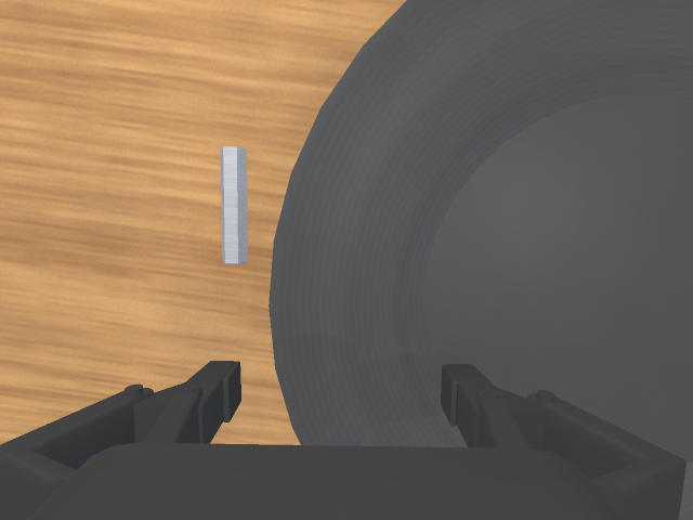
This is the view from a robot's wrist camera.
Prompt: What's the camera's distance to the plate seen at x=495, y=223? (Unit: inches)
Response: 5.4in

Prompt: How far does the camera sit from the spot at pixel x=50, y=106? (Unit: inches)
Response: 5.4in

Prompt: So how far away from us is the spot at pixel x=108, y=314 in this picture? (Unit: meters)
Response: 0.148m

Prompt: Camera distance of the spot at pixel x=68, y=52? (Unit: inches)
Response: 5.3in

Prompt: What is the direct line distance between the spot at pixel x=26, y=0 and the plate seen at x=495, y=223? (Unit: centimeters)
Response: 18.1cm

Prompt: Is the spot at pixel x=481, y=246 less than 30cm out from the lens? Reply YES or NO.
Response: YES

